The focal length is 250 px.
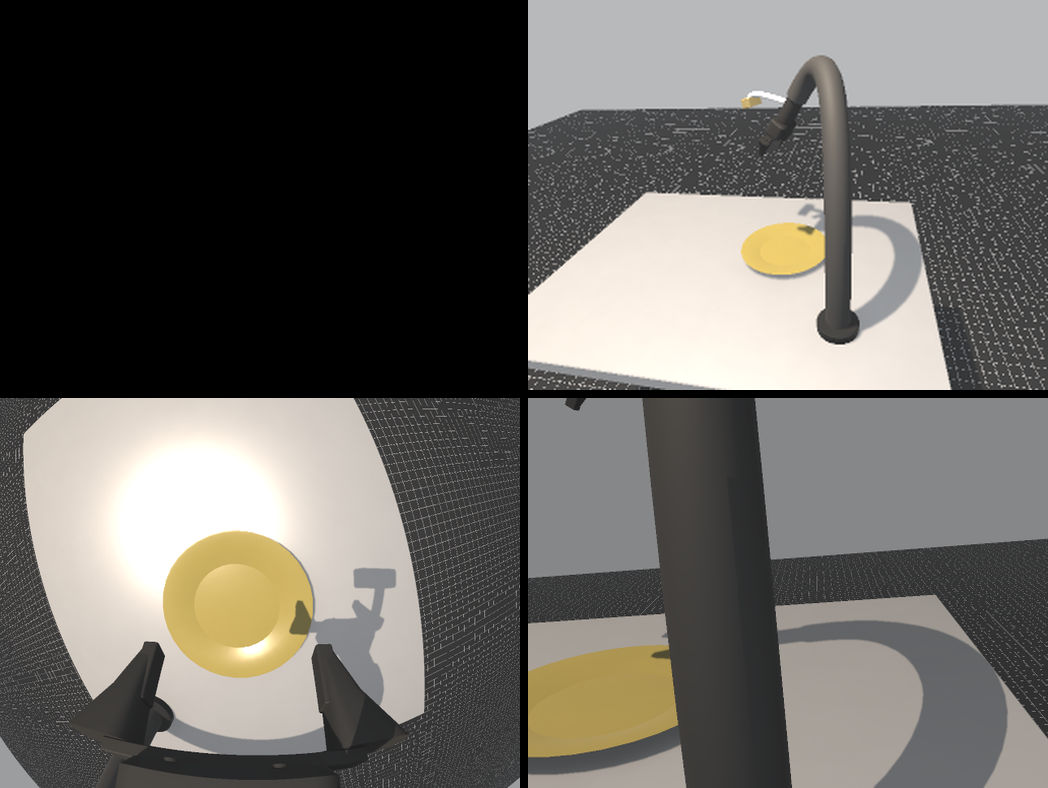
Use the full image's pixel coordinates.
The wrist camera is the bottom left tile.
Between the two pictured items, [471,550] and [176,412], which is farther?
[471,550]

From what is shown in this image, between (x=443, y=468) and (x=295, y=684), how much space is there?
1.381 metres

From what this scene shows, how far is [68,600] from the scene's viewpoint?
41.7cm

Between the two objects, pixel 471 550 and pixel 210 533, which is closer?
pixel 210 533

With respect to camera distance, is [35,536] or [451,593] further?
[451,593]

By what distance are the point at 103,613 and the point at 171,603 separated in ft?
0.537

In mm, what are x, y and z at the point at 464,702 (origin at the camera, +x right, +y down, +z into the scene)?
(1499, 799, 1240)

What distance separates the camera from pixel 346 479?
354mm

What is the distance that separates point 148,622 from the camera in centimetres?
41.5

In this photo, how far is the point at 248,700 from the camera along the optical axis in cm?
43.6

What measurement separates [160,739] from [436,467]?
1.639 m

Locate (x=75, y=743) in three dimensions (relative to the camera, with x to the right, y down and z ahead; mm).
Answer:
(-1666, 1358, 1490)

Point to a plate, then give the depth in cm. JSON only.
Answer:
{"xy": [238, 603], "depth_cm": 39.6}

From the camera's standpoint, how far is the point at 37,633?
128.3 centimetres

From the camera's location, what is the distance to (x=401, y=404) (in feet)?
3.005

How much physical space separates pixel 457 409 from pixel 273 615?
175.9cm

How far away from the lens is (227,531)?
362 millimetres

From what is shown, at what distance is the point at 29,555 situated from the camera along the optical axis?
117.2cm
